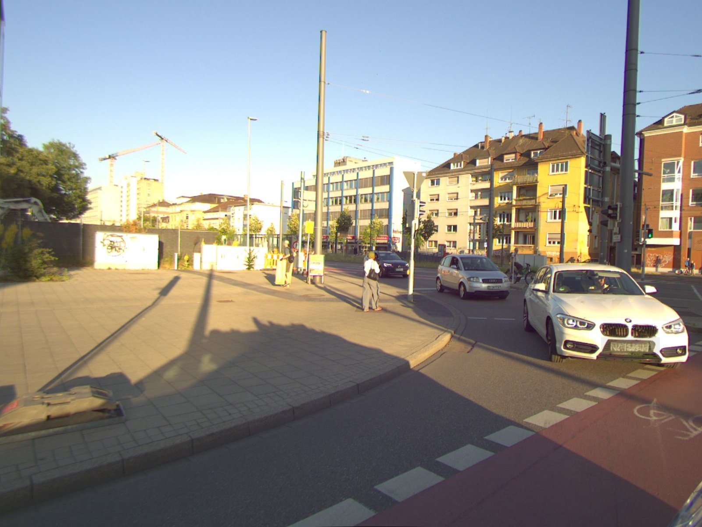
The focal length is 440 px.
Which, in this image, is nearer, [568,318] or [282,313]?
[568,318]

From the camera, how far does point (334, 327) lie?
8503mm

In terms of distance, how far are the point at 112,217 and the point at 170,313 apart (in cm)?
1706

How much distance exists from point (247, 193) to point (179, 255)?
6.65 m

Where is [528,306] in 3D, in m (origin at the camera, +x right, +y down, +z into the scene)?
(3.77, 0.88, 9.03)

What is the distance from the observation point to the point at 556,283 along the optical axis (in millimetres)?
8276

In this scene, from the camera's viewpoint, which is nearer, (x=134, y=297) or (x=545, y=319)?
(x=545, y=319)

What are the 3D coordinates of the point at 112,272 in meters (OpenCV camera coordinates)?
(-10.58, 0.39, 20.02)

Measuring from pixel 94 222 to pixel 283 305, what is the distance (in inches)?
673

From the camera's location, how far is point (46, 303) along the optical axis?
11.4 m

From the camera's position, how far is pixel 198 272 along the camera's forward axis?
21811 millimetres

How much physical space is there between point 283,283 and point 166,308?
6356 millimetres

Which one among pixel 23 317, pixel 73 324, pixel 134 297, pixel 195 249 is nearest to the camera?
pixel 73 324

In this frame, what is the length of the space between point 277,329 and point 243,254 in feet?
63.8

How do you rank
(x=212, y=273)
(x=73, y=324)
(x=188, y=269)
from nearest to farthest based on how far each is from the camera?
(x=73, y=324), (x=212, y=273), (x=188, y=269)

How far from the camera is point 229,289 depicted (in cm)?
1551

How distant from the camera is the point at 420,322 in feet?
31.5

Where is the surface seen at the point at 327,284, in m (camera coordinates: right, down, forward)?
(-0.94, 0.86, 18.33)

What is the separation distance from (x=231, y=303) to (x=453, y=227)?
6800 cm

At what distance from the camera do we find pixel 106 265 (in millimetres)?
22527

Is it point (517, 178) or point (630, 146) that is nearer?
point (630, 146)

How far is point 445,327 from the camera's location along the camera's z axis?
29.4ft

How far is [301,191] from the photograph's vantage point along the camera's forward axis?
2494cm
